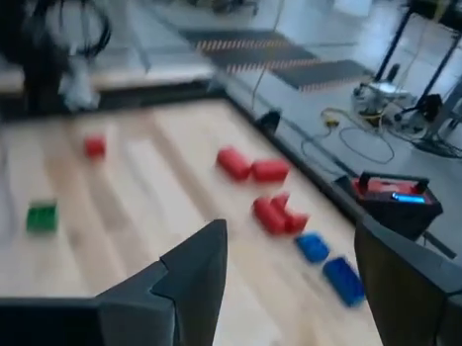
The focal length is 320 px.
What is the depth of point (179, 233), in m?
0.455
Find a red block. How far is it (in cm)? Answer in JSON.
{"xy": [93, 141], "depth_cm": 52.8}
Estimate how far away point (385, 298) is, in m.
0.083
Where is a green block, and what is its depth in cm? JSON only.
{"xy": [43, 211], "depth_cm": 40.9}
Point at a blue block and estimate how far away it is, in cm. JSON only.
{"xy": [339, 273], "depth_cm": 43.8}
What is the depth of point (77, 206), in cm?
45.2
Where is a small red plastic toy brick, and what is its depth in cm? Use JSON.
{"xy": [231, 161], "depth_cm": 56.4}
